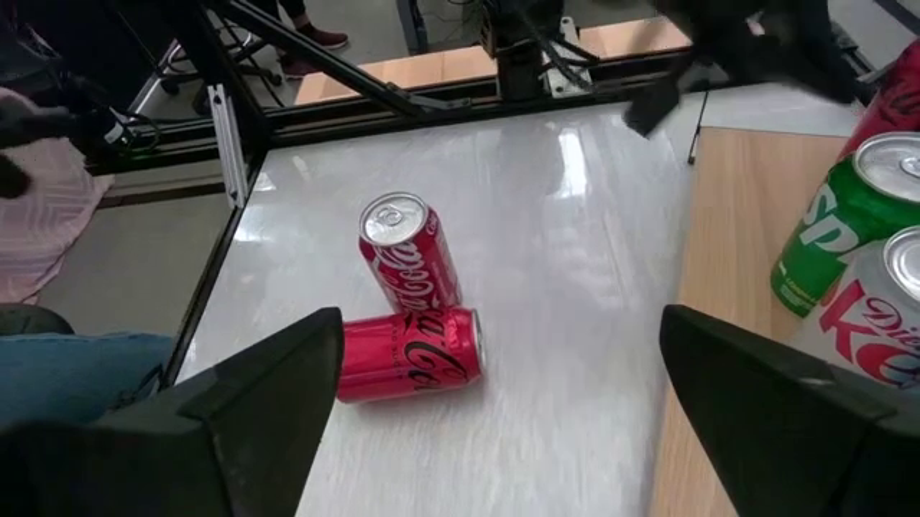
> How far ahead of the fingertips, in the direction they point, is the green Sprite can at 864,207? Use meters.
It's 0.155 meters.
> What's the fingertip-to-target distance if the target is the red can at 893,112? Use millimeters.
The fingertips are 306 millimeters from the red can at 893,112.
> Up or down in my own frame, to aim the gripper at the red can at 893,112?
To aim directly at the red can at 893,112, the end effector must shift, in its own frame, up.
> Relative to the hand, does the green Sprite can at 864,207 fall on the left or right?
right
